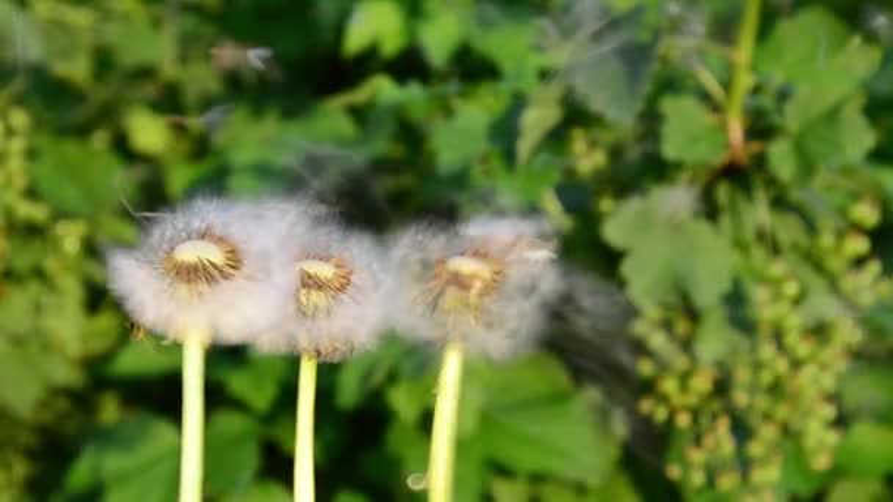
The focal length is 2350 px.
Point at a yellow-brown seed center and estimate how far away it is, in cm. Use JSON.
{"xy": [203, 262], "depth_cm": 43.7}
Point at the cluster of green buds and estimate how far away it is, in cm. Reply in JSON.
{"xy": [763, 366], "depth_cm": 76.1}
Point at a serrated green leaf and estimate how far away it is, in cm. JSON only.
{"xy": [548, 439], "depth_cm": 81.1}
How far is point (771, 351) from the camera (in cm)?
75.2
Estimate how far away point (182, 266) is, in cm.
43.7
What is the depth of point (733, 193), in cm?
77.0
